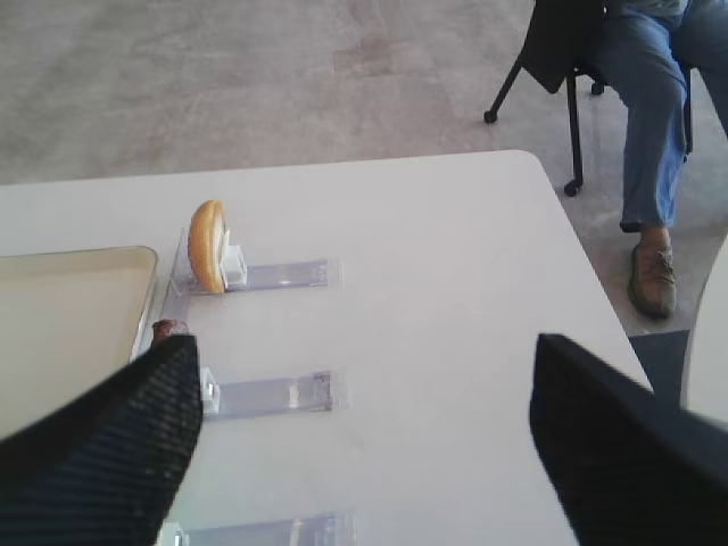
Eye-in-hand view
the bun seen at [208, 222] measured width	30 millimeters
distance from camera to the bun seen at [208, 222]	539 millimeters
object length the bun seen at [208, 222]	88 millimeters
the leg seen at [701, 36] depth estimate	1444 millimeters
